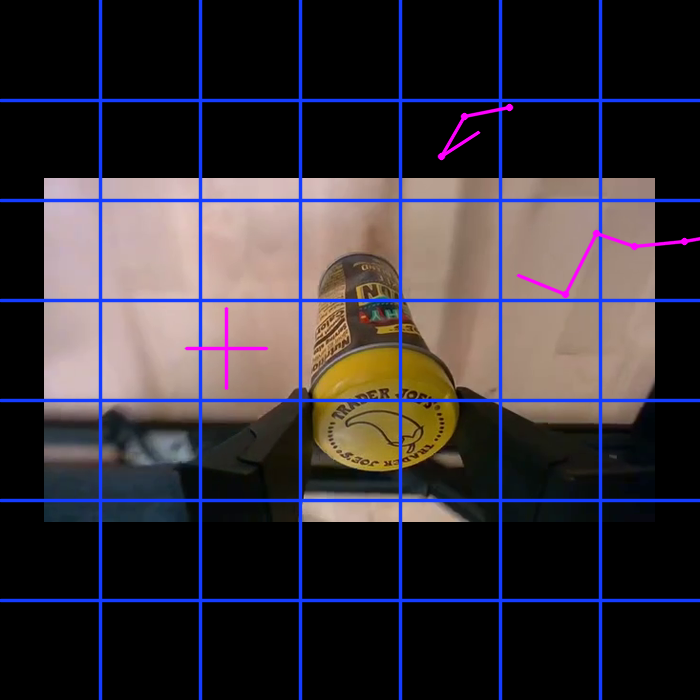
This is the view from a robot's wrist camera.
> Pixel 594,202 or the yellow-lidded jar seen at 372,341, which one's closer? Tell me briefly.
The yellow-lidded jar seen at 372,341.
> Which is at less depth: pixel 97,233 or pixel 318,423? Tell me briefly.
Pixel 318,423, by the look of it.
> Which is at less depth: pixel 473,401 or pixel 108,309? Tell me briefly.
Pixel 473,401, by the look of it.
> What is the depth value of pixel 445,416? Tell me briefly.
89 millimeters from the camera.
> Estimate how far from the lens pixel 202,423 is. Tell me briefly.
Estimated at 276 millimeters.
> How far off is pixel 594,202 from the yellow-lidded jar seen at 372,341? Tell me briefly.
Roughly 203 millimeters.
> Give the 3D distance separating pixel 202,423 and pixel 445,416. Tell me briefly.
252 millimeters
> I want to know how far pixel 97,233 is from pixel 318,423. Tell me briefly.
Looks like 223 millimeters.
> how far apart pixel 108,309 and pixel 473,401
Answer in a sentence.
I get 264 millimeters.
